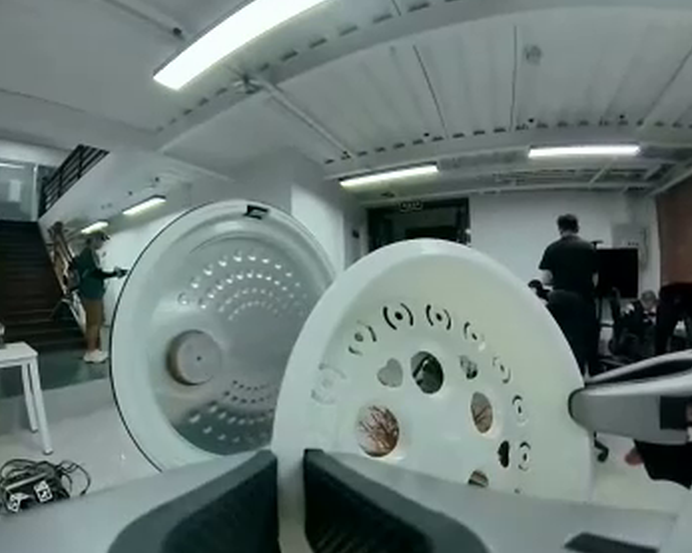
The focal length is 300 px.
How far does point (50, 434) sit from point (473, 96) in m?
4.66

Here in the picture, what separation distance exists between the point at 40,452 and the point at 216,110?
3063 mm

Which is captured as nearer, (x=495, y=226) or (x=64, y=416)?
(x=64, y=416)

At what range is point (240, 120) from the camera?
9.035ft

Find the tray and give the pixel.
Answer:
(431, 388)

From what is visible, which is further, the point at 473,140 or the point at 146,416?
the point at 473,140

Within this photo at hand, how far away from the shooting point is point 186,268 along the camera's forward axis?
210 millimetres

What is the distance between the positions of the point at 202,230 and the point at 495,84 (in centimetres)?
308.3

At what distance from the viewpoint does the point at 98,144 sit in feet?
7.16

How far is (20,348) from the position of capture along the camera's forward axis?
1315mm

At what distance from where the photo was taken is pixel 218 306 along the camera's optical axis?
0.23 m

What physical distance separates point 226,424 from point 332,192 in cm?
434.1

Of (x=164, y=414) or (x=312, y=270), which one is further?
(x=312, y=270)

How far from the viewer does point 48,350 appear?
284.6cm

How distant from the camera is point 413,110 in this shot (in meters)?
2.89

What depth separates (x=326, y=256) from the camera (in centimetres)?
34.2

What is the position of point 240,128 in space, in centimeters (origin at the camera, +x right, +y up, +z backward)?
(-105.6, 158.5, -289.9)

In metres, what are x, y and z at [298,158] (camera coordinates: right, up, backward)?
(-0.556, 1.467, -3.603)
